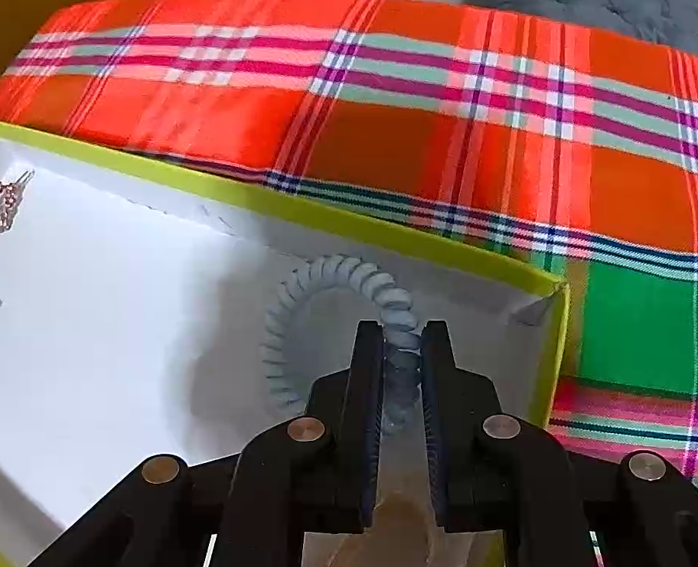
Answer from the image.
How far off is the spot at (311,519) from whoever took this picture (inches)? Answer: 2.8 in
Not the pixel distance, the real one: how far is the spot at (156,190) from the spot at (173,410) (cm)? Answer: 7.8 cm
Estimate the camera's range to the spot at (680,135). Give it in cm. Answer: 15.8 cm
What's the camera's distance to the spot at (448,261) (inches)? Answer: 5.0 in
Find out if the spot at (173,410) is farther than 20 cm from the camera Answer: no
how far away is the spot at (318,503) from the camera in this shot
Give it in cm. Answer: 7.1 cm
